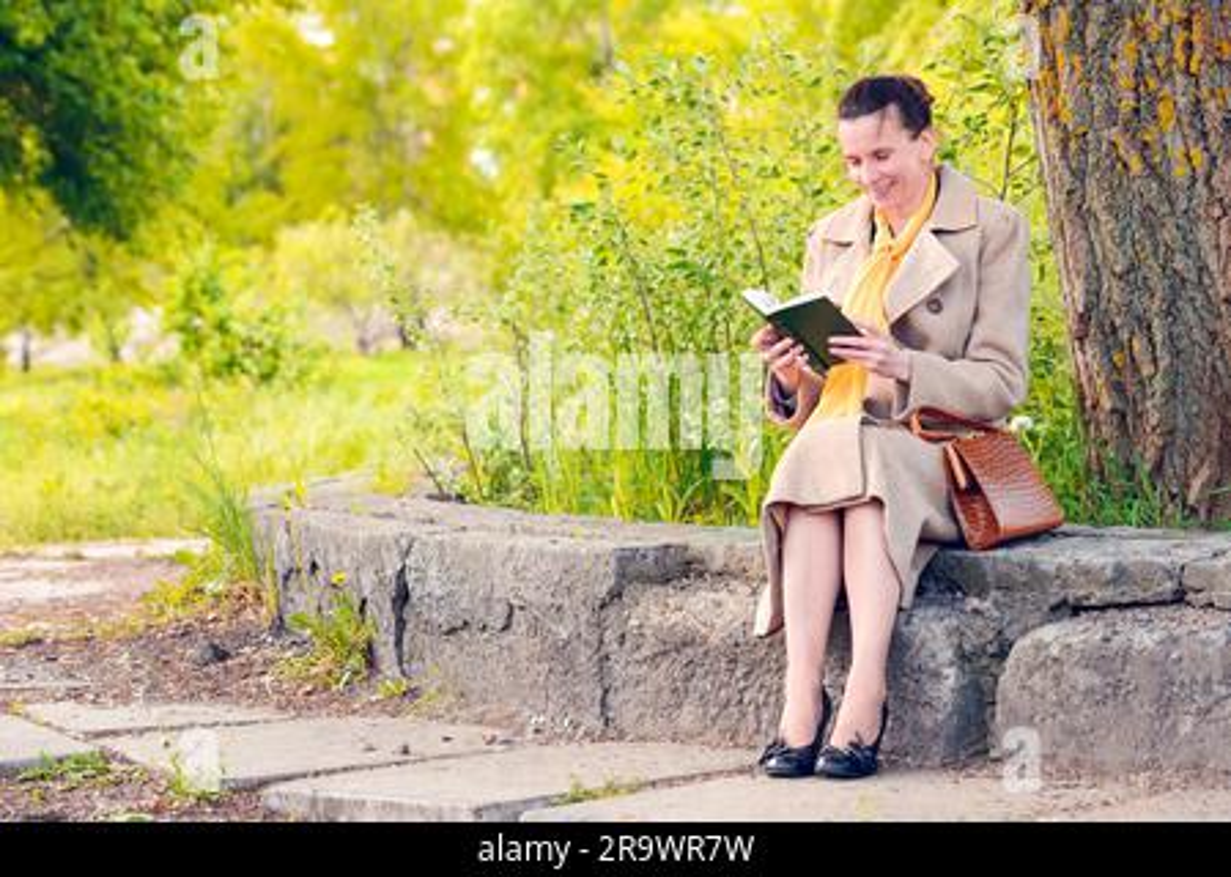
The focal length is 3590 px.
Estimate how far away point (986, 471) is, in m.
7.557
